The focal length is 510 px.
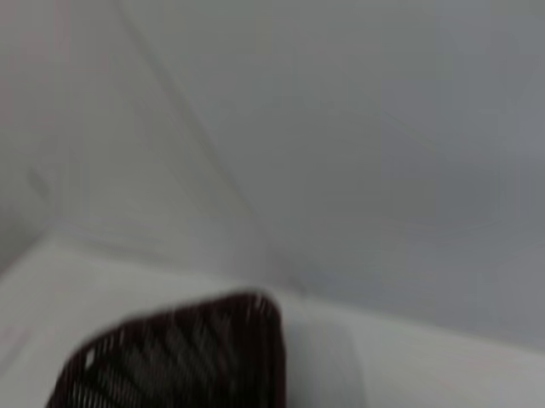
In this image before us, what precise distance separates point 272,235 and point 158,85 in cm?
16.3

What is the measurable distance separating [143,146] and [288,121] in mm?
164

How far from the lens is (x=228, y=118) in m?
0.363

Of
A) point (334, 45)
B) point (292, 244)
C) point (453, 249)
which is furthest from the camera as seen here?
point (292, 244)

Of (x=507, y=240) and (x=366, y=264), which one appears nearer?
(x=507, y=240)

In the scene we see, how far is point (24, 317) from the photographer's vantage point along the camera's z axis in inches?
26.48

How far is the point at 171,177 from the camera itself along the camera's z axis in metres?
0.463

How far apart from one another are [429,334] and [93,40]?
1.121 ft

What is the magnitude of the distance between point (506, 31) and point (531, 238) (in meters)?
0.138

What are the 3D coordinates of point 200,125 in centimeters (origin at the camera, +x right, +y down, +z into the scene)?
(-5.8, -6.0, 38.5)

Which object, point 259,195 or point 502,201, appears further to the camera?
point 259,195

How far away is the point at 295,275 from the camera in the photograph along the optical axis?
1.616 ft

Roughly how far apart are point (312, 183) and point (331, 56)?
11.1 centimetres

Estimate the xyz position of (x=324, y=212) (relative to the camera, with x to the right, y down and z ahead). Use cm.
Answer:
(3.6, 0.5, 39.3)

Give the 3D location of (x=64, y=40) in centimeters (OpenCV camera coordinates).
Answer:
(-15.9, -12.3, 38.6)

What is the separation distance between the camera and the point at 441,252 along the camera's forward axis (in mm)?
362

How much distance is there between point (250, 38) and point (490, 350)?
286 millimetres

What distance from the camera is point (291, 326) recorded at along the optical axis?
0.482 meters

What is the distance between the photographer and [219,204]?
18.13 inches

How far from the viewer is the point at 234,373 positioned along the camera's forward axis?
435 millimetres

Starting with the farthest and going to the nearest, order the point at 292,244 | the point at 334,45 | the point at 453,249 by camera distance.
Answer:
the point at 292,244, the point at 453,249, the point at 334,45

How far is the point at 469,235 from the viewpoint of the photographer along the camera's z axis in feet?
1.105

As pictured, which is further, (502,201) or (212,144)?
(212,144)
